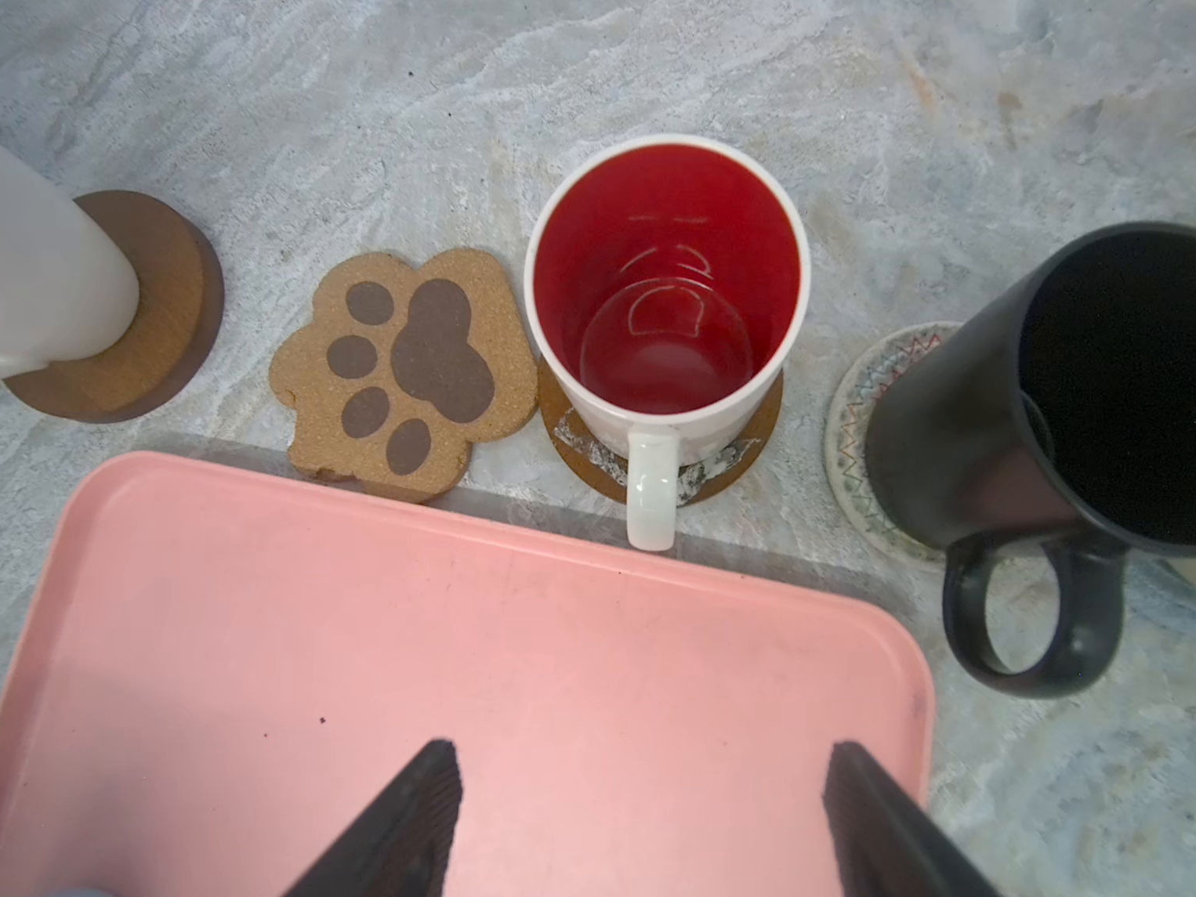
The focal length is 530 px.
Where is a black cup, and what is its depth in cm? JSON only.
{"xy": [1118, 416], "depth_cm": 19.2}
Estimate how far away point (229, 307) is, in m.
0.272
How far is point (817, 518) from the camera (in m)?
0.240
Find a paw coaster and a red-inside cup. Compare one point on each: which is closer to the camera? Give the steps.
Paw coaster: at (402, 377), depth ≈ 25.6 cm
Red-inside cup: at (674, 217), depth ≈ 19.1 cm
Compare the depths: 19.1 < 25.6
Answer: red-inside cup
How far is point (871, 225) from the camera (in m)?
0.262
